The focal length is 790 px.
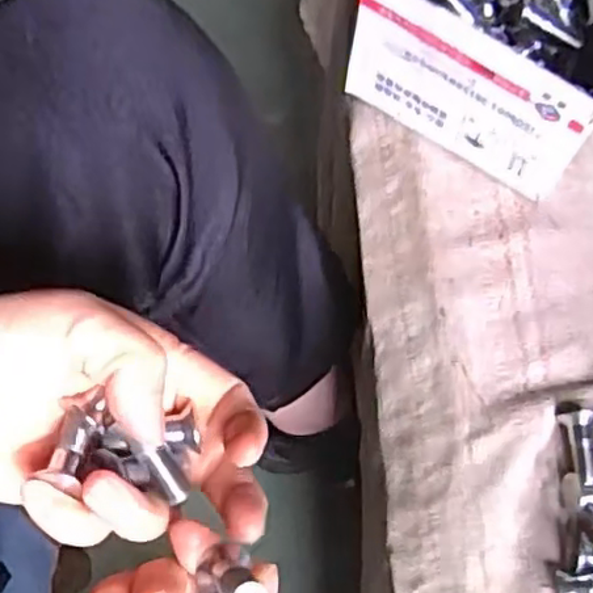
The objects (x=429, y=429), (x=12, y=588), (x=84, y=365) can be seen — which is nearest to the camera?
(x=84, y=365)

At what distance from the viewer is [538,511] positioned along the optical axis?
0.375 m

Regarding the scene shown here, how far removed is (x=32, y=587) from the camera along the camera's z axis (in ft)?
1.549

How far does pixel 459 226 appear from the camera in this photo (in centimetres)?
44.1

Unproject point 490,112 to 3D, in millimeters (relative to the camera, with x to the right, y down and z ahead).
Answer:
(95, -88, 420)

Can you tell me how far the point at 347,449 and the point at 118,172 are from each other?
1.177ft

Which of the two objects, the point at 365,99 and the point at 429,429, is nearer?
the point at 429,429

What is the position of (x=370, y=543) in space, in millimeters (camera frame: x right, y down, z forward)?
(52, 171, 529)

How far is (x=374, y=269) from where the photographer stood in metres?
0.444

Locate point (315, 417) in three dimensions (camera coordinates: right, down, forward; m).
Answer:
(0.014, 0.095, 0.604)

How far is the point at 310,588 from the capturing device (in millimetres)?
664

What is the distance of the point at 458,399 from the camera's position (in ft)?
1.305

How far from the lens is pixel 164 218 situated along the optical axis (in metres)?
0.352

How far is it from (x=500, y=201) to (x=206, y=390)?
9.26 inches

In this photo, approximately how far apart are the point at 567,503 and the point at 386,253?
0.529 ft

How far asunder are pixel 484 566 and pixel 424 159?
0.224 metres

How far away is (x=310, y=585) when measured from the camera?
0.665 meters

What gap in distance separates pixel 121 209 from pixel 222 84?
73mm

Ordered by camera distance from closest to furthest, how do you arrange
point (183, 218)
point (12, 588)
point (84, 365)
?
point (84, 365) → point (183, 218) → point (12, 588)

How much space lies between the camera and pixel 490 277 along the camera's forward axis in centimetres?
42.6

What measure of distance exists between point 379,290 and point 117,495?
228 mm

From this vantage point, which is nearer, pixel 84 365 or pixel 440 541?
pixel 84 365
